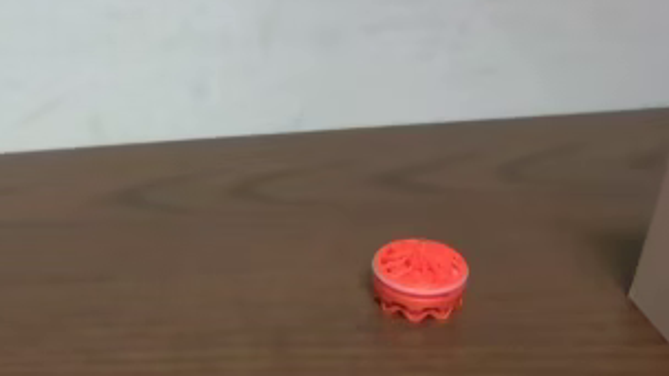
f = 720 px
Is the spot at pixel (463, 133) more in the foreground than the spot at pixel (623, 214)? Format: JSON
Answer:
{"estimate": false}
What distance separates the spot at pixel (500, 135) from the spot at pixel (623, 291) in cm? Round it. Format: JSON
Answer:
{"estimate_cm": 22}
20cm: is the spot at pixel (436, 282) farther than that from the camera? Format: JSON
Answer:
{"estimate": true}
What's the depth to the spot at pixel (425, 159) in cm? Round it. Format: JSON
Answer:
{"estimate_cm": 58}
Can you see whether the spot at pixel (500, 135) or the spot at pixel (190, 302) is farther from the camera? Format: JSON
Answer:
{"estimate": "spot at pixel (500, 135)"}
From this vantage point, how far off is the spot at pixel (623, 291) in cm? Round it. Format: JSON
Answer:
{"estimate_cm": 43}
